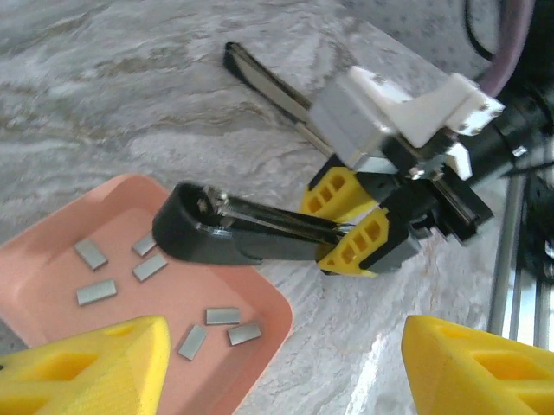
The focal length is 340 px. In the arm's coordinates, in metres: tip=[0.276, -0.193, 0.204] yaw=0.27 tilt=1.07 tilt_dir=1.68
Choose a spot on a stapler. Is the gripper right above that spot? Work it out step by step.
Stapler: pixel (234, 233)
Where the gripper would land: (213, 397)
Offset right in the picture ≈ -0.014 m (measured parallel to the ground, though from here the point appears right of the landing spot)
Offset up in the picture ≈ 0.048 m
Picture right, in the arm's axes = (cos(yaw), sin(yaw)) = (cos(0.27), sin(0.27)) = (0.964, 0.267)
Picture up, in the arm's axes = (-sin(yaw), cos(yaw)) = (-0.267, 0.964)
Move = offset right × picture right + offset up × picture up = -0.014 × (0.964, 0.267) + 0.048 × (-0.267, 0.964) = (-0.026, 0.043) m
Goal = tip + move = (0.276, -0.193) + (-0.026, 0.043) = (0.250, -0.150) m
Length of the move = √((-0.026)² + 0.043²) = 0.050 m
Lined up (within 0.02 m)? 0.050 ≥ 0.02, so no
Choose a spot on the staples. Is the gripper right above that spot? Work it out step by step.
Staples: pixel (150, 267)
Where the gripper would land: (213, 397)
Offset right in the picture ≈ -0.062 m
Offset up in the picture ≈ 0.091 m
Picture right, in the arm's axes = (cos(yaw), sin(yaw)) = (cos(0.27), sin(0.27)) = (0.964, 0.267)
Picture up, in the arm's axes = (-sin(yaw), cos(yaw)) = (-0.267, 0.964)
Move = offset right × picture right + offset up × picture up = -0.062 × (0.964, 0.267) + 0.091 × (-0.267, 0.964) = (-0.084, 0.071) m
Goal = tip + move = (0.276, -0.193) + (-0.084, 0.071) = (0.192, -0.122) m
Length of the move = √((-0.084)² + 0.071²) = 0.110 m
Lined up (within 0.02 m)? 0.110 ≥ 0.02, so no
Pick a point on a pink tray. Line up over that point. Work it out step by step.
Pink tray: pixel (43, 277)
Where the gripper would land: (213, 397)
Offset right in the picture ≈ -0.135 m
Offset up in the picture ≈ 0.075 m
Picture right, in the arm's axes = (cos(yaw), sin(yaw)) = (cos(0.27), sin(0.27)) = (0.964, 0.267)
Picture up, in the arm's axes = (-sin(yaw), cos(yaw)) = (-0.267, 0.964)
Move = offset right × picture right + offset up × picture up = -0.135 × (0.964, 0.267) + 0.075 × (-0.267, 0.964) = (-0.150, 0.036) m
Goal = tip + move = (0.276, -0.193) + (-0.150, 0.036) = (0.126, -0.157) m
Length of the move = √((-0.150)² + 0.036²) = 0.154 m
Lined up before moving (within 0.02 m)? 0.154 ≥ 0.02, so no
